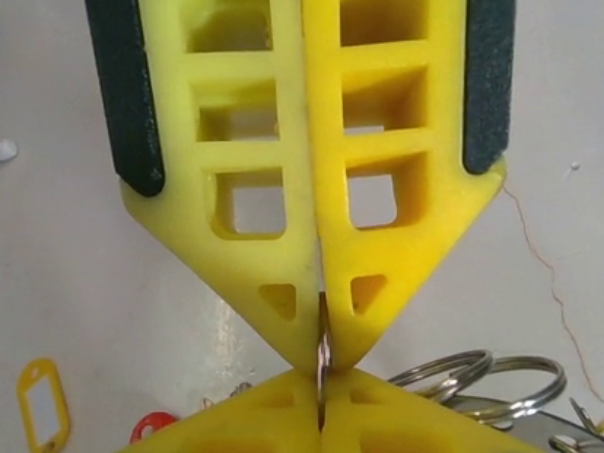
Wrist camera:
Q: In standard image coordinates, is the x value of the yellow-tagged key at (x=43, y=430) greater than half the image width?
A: no
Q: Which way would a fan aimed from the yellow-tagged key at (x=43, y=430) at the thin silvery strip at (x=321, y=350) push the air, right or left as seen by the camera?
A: right
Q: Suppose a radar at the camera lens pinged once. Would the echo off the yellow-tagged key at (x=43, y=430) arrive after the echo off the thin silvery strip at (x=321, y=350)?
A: yes
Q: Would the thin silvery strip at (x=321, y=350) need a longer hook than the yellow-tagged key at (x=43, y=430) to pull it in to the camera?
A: no
